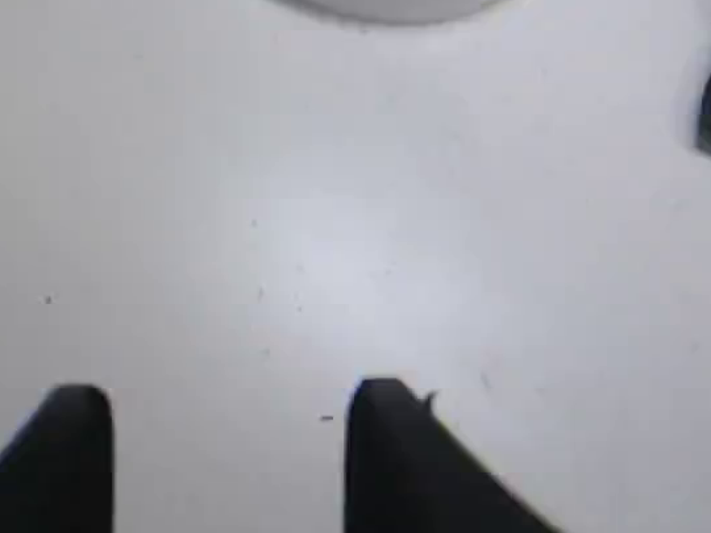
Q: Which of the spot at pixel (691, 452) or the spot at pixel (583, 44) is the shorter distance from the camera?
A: spot at pixel (691, 452)
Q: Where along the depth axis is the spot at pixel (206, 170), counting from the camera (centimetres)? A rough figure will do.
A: 40
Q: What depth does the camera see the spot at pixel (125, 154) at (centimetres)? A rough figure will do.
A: 39
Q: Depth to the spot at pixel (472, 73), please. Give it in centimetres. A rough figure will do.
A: 44
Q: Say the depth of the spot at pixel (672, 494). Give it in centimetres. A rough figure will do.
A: 39
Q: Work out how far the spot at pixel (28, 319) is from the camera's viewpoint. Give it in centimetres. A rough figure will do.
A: 36
